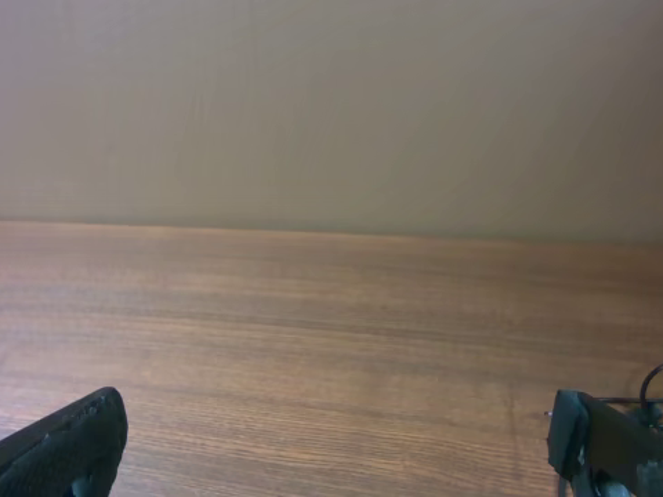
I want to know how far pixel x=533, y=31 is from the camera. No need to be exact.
Around 0.51m
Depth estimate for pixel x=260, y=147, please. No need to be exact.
Around 0.62m
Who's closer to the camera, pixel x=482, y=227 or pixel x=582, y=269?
Pixel x=582, y=269
